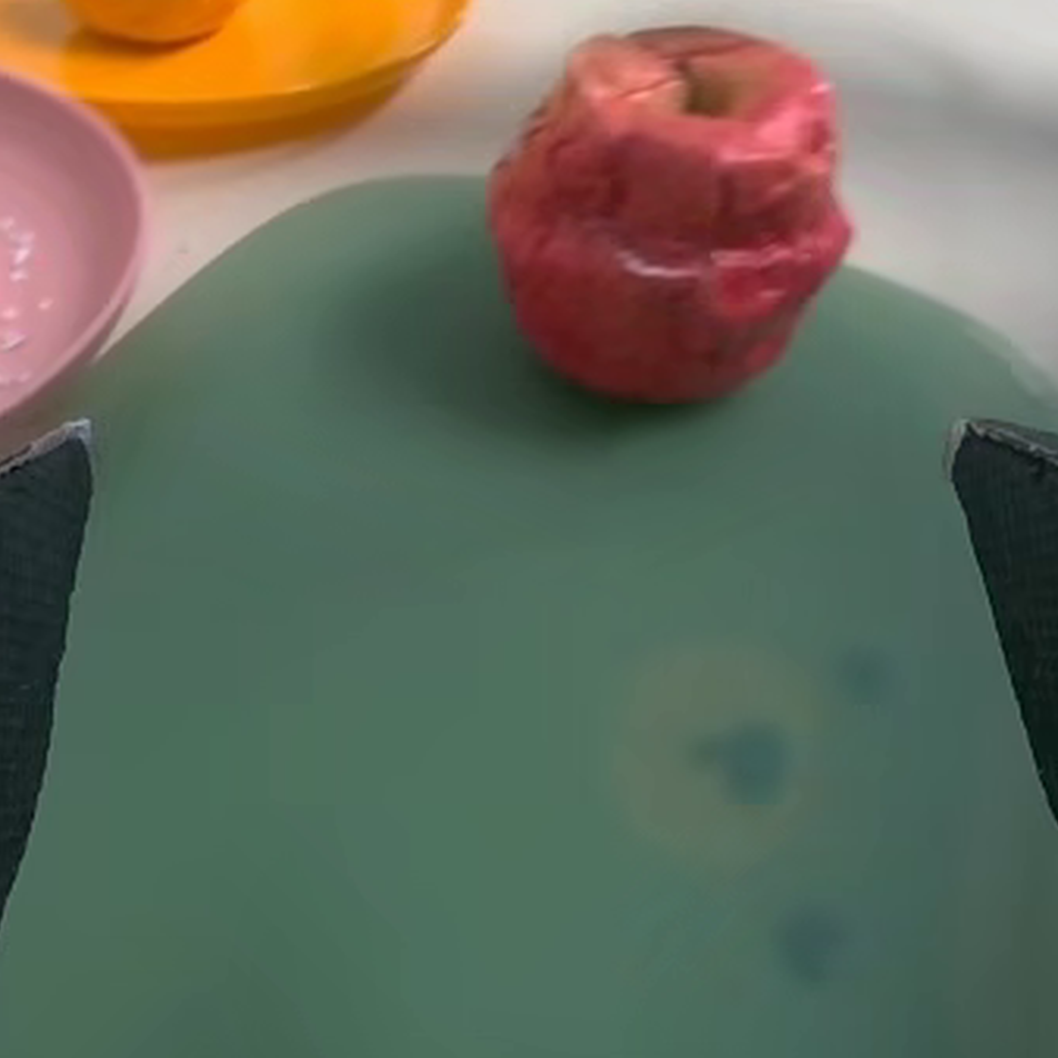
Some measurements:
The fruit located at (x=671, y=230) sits 23.6 centimeters from the camera.
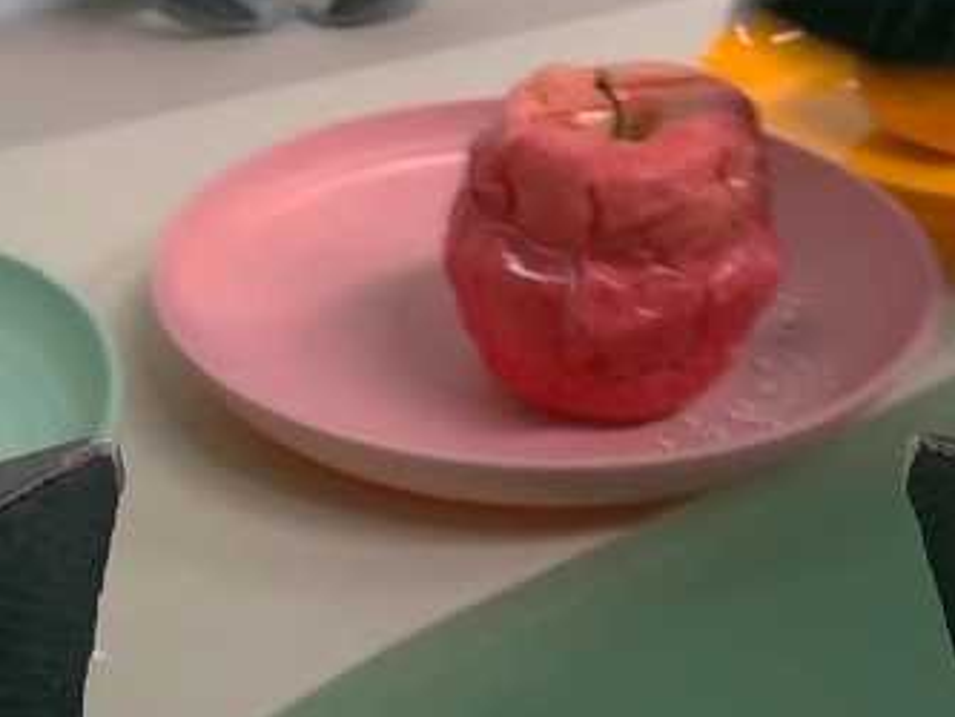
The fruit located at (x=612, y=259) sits 23.1 centimeters from the camera.
